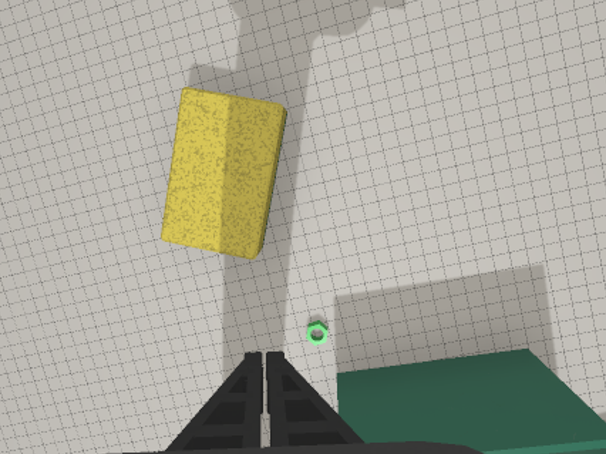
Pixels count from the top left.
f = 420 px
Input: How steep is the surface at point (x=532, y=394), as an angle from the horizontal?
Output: 90°.
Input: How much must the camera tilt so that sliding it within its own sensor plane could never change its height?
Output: 10°.
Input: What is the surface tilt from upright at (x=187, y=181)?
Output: 90°.
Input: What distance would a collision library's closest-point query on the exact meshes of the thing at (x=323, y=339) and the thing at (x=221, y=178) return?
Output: 2.8 inches.
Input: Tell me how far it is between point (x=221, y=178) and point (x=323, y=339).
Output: 5.9 inches.
